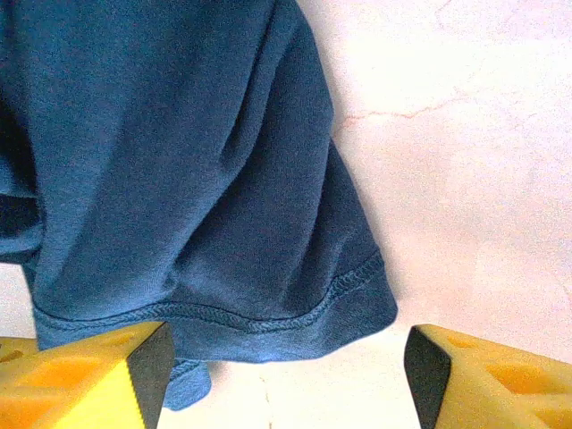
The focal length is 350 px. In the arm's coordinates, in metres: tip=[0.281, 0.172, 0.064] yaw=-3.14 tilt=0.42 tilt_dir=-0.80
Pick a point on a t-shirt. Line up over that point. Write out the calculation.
T-shirt: pixel (206, 224)
Where the gripper would land: (310, 303)
Gap right in the picture ≈ -0.036 m
Gap up in the picture ≈ 0.025 m
Picture right, in the arm's axes = (cos(yaw), sin(yaw)) = (cos(-3.14), sin(-3.14)) = (-1.000, -0.002)
Picture up, in the arm's axes = (-sin(yaw), cos(yaw)) = (0.002, -1.000)
Move = gap right · picture right + gap up · picture up = -0.036 · (-1.000, -0.002) + 0.025 · (0.002, -1.000) = (0.036, -0.025) m
Target = tip + move = (0.281, 0.172) + (0.036, -0.025) = (0.317, 0.147) m
Length of the move = √(0.036² + (-0.025)²) = 0.044 m
Lined up to begin with (within 0.02 m)? 0.044 ≥ 0.02, so no
